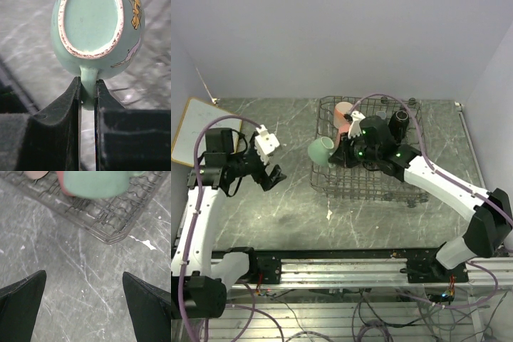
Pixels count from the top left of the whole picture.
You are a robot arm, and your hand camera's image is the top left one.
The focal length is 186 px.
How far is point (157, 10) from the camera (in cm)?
34.4
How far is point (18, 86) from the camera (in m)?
0.492
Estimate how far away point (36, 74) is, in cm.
46.5
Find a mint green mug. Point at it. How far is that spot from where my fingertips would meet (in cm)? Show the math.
Where the fingertips would meet: at (94, 80), depth ≈ 14.9 cm
Mint green mug: at (96, 22), depth ≈ 11.7 cm
Forward = object depth - fingertip depth = 11.7 - 14.9 = -3.2 cm
Right of the fingertips ≈ 0.2 cm
Down from the fingertips ≈ -4.0 cm
Distance = √(forward² + right² + down²) = √((-3.2)² + 0.2² + (-4.0)²) = 5.1 cm
